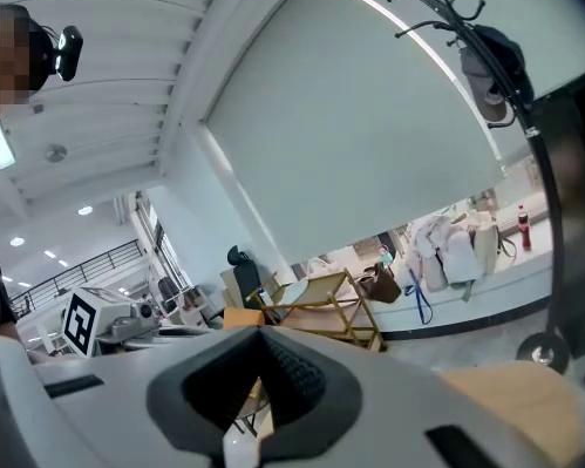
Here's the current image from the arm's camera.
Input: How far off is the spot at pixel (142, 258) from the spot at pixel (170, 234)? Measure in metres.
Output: approximately 4.14m
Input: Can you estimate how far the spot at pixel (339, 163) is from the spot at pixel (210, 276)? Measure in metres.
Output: approximately 2.24m
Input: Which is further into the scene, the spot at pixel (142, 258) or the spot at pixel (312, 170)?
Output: the spot at pixel (142, 258)
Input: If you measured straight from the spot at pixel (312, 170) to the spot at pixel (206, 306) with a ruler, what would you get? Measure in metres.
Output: approximately 2.26m
